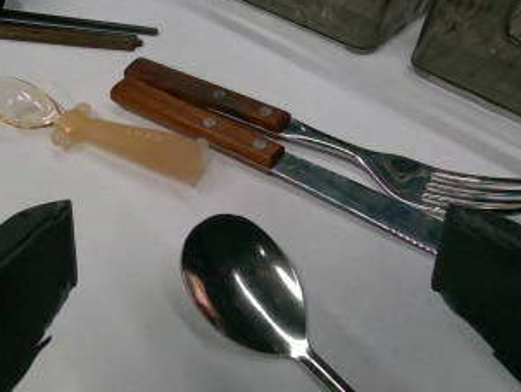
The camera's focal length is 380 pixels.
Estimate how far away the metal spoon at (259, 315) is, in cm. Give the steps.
Real size ~ 2.9 cm
Edge pixels: (226, 335), (301, 292)
Size in the image = sqrt((301 - 226)**2 + (335 - 292)**2) = 86 px
Depth = focal length * real size / size in the image = 380 * 2.9 / 86 = 12.8 cm
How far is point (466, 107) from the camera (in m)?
0.177
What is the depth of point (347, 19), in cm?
20.6
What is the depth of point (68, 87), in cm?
21.9
